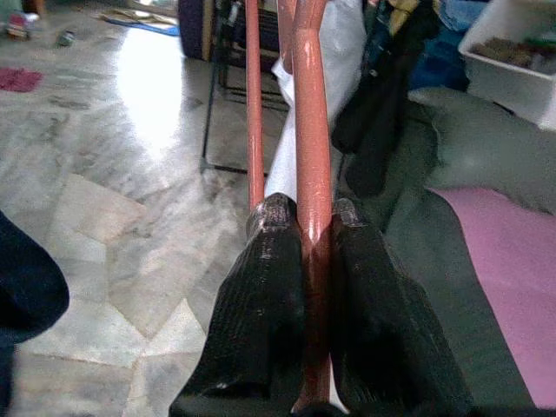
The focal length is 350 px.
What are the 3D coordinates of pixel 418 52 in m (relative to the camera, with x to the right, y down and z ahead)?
(0.323, -0.348, 0.807)

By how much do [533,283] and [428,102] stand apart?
559 millimetres

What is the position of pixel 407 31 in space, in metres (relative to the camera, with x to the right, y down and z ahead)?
(0.295, -0.394, 0.801)

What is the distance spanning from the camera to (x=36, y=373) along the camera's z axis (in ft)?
2.495

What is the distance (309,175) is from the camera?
8.8cm

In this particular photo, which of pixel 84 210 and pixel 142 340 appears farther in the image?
pixel 84 210

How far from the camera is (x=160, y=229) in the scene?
1.135m

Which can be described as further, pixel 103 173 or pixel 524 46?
pixel 103 173

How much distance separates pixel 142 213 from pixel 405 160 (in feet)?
2.815

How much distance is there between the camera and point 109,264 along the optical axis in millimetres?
996

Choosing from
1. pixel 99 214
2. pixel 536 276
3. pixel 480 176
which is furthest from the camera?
pixel 99 214

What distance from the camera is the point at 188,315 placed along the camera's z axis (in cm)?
92.7

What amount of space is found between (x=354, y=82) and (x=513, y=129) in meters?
0.416

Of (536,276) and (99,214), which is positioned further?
(99,214)

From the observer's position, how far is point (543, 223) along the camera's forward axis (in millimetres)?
823

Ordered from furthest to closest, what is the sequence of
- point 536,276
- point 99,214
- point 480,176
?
point 99,214 → point 480,176 → point 536,276

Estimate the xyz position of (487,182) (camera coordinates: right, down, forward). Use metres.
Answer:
(0.507, -0.050, 0.846)

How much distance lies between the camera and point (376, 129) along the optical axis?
836mm

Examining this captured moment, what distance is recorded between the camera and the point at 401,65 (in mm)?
803

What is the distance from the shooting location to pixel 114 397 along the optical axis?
75.6 cm

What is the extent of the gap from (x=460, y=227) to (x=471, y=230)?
20 mm

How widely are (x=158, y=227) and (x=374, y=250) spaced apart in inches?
45.37

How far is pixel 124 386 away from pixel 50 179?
2.617 ft
